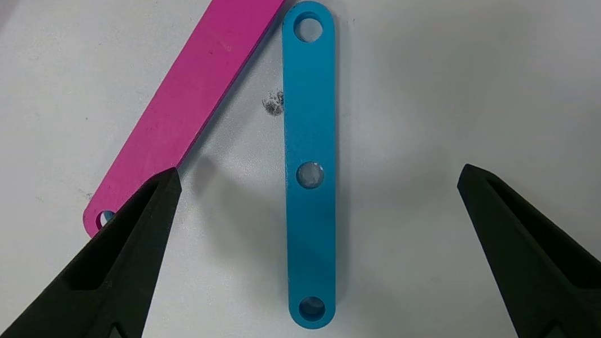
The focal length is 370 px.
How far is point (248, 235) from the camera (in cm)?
14.4
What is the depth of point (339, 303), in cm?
14.6
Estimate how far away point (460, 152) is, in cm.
13.4
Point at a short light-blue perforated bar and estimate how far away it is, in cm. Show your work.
Position in the image: (309, 173)
Opposite edges: (285, 165), (336, 164)
Size in pixels = sqrt((336 - 285)^2 + (165 - 164)^2) = 51 px
Physical size: about 1.8 cm
Depth = focal length * physical size / size in pixels = 370 * 1.8 / 51 = 13.1 cm
